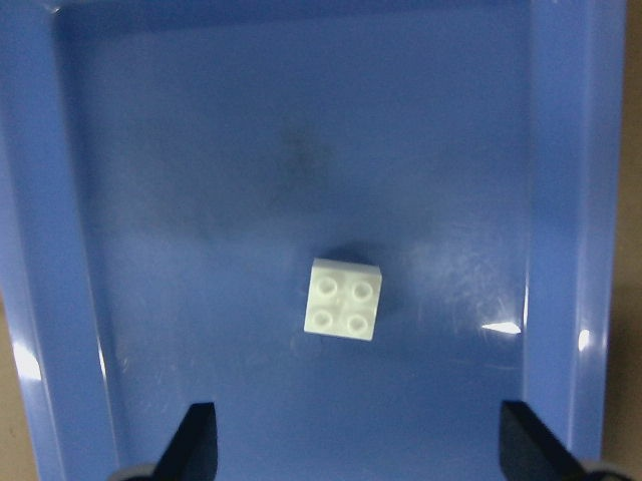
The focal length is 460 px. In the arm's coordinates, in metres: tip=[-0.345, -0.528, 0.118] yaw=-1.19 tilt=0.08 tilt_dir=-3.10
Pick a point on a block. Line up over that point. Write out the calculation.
Block: pixel (344, 291)
Where the gripper would land: (351, 319)
Error right in the picture ≈ -0.003 m
Error up in the picture ≈ 0.015 m
Picture right, in the arm's axes = (cos(yaw), sin(yaw)) = (cos(-1.19), sin(-1.19)) = (0.372, -0.928)
Picture up, in the arm's axes = (-sin(yaw), cos(yaw)) = (0.928, 0.372)
Move = error right * picture right + error up * picture up = -0.003 * (0.372, -0.928) + 0.015 * (0.928, 0.372) = (0.013, 0.008) m
Goal = tip + move = (-0.345, -0.528) + (0.013, 0.008) = (-0.332, -0.520) m
Distance to move = sqrt(0.013^2 + 0.008^2) = 0.015 m
Already lined up (within 0.02 m)? 0.015 < 0.02, so yes
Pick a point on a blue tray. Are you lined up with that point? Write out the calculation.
Blue tray: pixel (197, 147)
Where the gripper would land: (351, 319)
Error right in the picture ≈ -0.086 m
Error up in the picture ≈ 0.093 m
Picture right, in the arm's axes = (cos(yaw), sin(yaw)) = (cos(-1.19), sin(-1.19)) = (0.372, -0.928)
Picture up, in the arm's axes = (-sin(yaw), cos(yaw)) = (0.928, 0.372)
Move = error right * picture right + error up * picture up = -0.086 * (0.372, -0.928) + 0.093 * (0.928, 0.372) = (0.054, 0.114) m
Goal = tip + move = (-0.345, -0.528) + (0.054, 0.114) = (-0.291, -0.414) m
Distance to move = sqrt(0.054^2 + 0.114^2) = 0.126 m
Lined up (within 0.02 m)? 0.126 >= 0.02, so no
